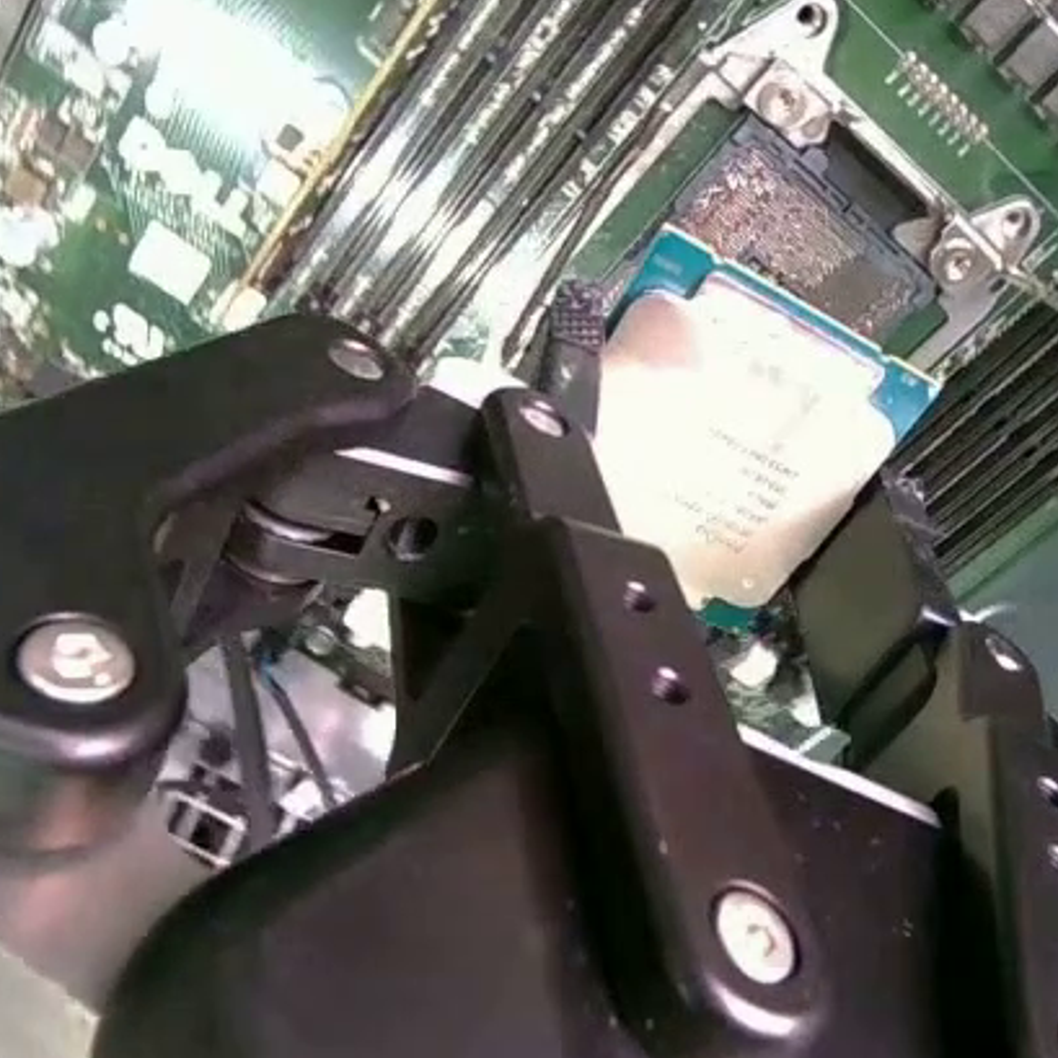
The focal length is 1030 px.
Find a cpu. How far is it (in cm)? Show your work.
Pixel: (772, 433)
Edge pixels: (600, 359), (847, 511)
Size in the image = √((847 − 600)² + (511 − 359)²) = 290 px
True size ≈ 4.2 cm
Depth = focal length × true size / size in the image = 1030 × 4.2 / 290 = 14.9 cm
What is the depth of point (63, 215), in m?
0.202
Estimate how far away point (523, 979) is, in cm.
6.0
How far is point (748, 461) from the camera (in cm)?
14.5
